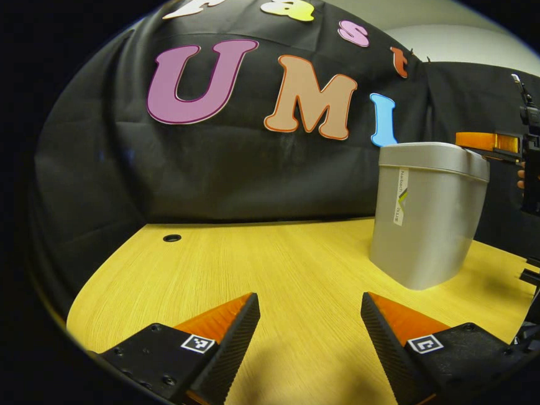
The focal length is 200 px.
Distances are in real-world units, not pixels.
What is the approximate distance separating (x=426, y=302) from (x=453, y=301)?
6.1 cm

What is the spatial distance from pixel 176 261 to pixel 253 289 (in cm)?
19.3

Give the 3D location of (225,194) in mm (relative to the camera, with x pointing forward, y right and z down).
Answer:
(572, -130, -26)

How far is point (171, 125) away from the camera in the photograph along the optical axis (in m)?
0.452

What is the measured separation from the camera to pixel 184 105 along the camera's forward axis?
43.4cm

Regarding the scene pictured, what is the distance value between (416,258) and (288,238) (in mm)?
334

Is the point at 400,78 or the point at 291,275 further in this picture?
the point at 400,78

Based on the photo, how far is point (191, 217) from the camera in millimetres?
588

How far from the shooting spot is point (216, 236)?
0.529 metres

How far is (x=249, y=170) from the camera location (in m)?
0.558

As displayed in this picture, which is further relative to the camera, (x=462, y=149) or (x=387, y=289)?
(x=387, y=289)

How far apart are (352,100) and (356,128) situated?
12.0 cm

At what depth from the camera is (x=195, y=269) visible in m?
0.351

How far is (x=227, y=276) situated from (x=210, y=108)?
45.1cm

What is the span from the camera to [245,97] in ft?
1.537

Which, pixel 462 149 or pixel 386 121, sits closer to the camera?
pixel 462 149

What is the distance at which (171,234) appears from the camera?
1.733 feet

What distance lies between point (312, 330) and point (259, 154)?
49.0 cm

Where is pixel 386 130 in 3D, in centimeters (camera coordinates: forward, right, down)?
(63.8, 44.1, -33.4)

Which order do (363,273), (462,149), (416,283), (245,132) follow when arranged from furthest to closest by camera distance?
1. (245,132)
2. (363,273)
3. (416,283)
4. (462,149)

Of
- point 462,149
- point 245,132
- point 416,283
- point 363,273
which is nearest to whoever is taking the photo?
point 462,149

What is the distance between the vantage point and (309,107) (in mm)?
531

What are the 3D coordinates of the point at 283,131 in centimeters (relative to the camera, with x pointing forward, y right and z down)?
(53.5, 3.2, -23.0)
